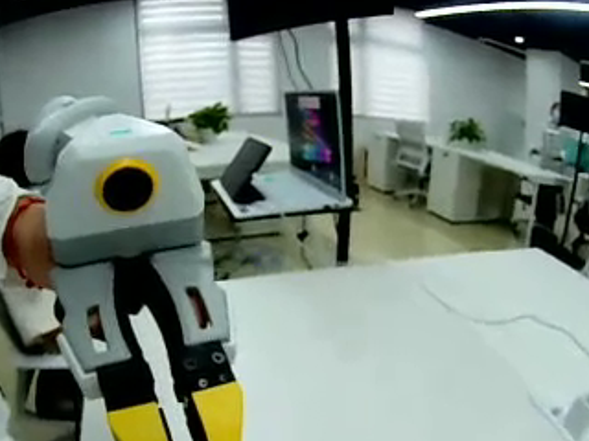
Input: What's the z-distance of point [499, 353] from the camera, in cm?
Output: 53.6 centimetres
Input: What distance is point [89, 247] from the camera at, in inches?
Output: 6.4 inches
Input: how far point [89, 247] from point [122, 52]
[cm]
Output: 450.2 centimetres
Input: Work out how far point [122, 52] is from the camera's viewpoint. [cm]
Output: 383.0 centimetres
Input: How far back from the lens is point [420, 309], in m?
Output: 0.647 metres
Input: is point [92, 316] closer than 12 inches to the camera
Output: yes
